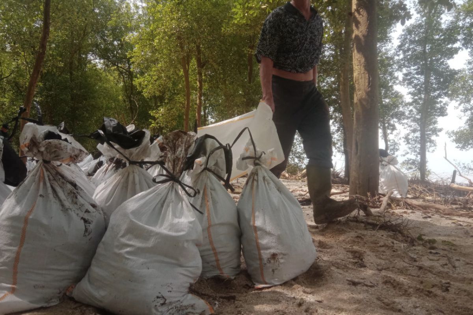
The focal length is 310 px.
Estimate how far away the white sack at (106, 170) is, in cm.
272.5
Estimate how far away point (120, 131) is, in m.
1.639
